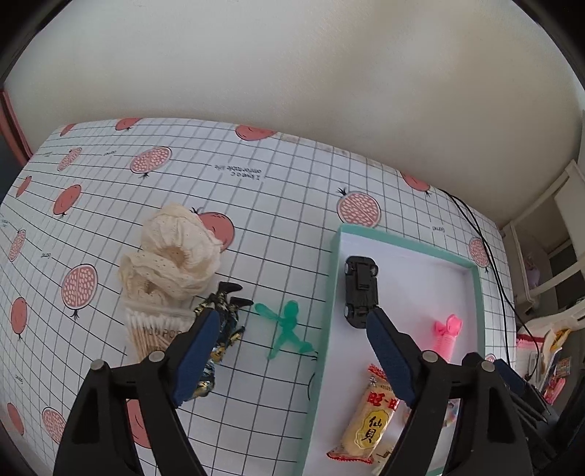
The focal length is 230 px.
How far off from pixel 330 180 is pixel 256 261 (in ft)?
0.52

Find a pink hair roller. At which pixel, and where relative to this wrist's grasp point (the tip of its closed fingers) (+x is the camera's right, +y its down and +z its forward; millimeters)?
[448,335], offset (176, 57, 64)

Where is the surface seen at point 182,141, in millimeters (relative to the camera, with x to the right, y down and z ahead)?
(-170, -177, 299)

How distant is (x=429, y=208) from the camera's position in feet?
1.03

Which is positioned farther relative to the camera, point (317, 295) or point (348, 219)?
point (348, 219)

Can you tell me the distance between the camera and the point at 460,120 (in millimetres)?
261

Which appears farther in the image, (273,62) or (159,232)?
(273,62)

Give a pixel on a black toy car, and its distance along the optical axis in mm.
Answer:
(360,289), 206 mm

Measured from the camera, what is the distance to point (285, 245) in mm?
244

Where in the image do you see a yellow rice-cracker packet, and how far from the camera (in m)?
[365,420], 0.150 m

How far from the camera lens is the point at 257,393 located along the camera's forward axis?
0.17 meters

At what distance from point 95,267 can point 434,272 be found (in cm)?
42.5

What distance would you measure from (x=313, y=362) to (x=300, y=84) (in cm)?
39.0

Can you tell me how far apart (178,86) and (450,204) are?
0.56 metres

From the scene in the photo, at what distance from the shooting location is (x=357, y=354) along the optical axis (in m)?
0.20

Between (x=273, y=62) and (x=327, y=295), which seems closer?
(x=327, y=295)

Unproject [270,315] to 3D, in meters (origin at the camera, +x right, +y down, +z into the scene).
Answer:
(-0.019, 0.060, 0.208)

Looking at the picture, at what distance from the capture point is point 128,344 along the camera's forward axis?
0.17m

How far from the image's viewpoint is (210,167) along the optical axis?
280 mm

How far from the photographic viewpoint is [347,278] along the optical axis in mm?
212
